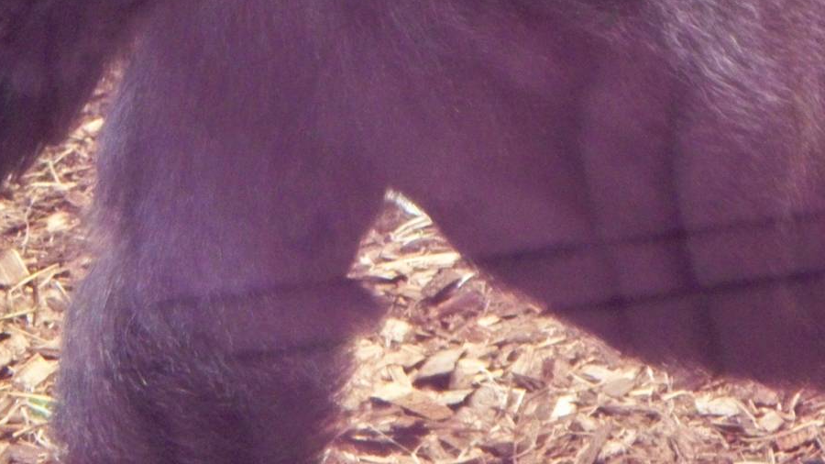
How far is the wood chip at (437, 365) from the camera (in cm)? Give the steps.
Opposite edges: (414, 384), (463, 349)
Physical span ≈ 4.9 cm
Apparent span = √((463 − 414)² + (384 − 349)²) = 60 px
Focal length ≈ 7410 px
Distance from the camera = focal length × physical span ÷ apparent span = 7410 × 4.9 ÷ 60 = 605.1 cm
